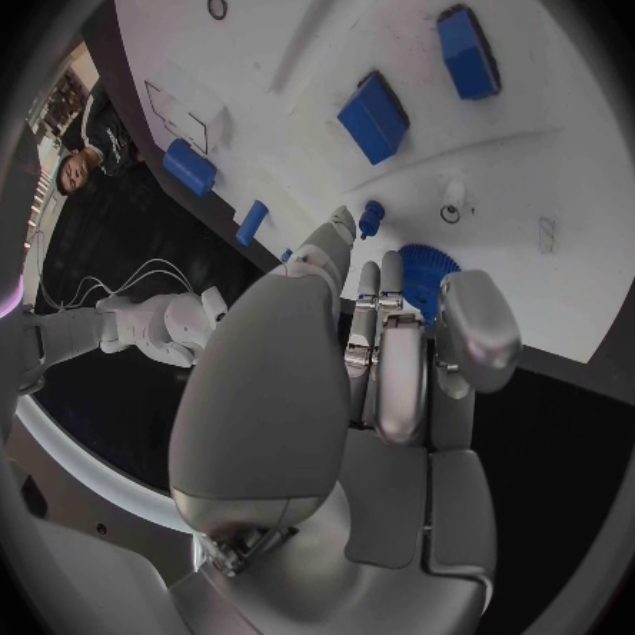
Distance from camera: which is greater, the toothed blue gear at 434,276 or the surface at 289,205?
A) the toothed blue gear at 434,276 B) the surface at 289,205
B
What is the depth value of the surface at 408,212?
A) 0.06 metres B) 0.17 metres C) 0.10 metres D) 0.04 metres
C
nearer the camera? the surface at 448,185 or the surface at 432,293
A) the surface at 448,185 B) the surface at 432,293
A
